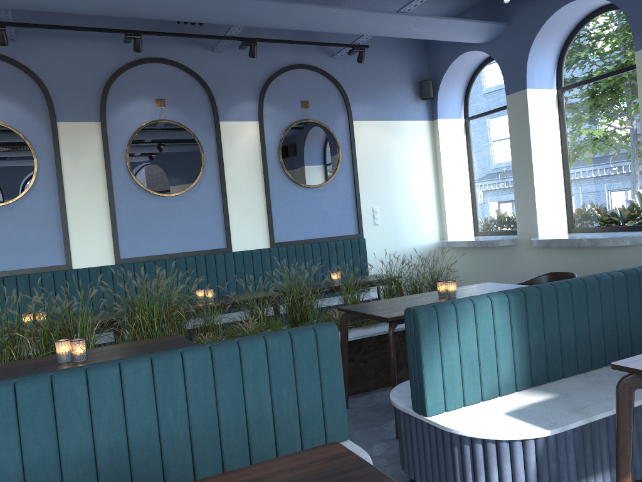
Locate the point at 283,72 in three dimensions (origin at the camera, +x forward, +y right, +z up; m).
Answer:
(6.82, -0.47, 2.06)

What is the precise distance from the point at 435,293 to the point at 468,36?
3572 millimetres

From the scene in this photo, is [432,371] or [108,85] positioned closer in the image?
[432,371]

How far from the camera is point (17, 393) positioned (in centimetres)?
183

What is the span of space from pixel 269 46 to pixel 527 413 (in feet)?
18.2

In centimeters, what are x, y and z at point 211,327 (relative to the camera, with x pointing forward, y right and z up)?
(427, -84, -67)

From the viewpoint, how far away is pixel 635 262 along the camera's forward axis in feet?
17.4

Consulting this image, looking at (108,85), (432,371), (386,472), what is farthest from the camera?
(108,85)

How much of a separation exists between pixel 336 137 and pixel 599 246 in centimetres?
332

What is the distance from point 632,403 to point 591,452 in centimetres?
47

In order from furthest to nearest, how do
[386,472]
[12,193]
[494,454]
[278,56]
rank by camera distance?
1. [278,56]
2. [12,193]
3. [386,472]
4. [494,454]

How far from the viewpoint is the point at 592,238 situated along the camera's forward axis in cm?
534

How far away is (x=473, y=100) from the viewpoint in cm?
776

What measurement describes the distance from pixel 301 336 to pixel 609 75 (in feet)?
17.1

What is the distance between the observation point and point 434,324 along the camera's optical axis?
2.56 meters

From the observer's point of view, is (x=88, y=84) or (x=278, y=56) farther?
(x=278, y=56)

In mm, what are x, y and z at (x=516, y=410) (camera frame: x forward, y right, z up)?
(2532, 892, -770)

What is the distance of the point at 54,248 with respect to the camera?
5725 millimetres

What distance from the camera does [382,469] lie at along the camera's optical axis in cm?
306

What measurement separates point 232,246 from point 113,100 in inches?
80.8

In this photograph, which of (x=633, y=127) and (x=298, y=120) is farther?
(x=298, y=120)

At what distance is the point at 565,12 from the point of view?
5.87 meters

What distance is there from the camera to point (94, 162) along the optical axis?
590 cm
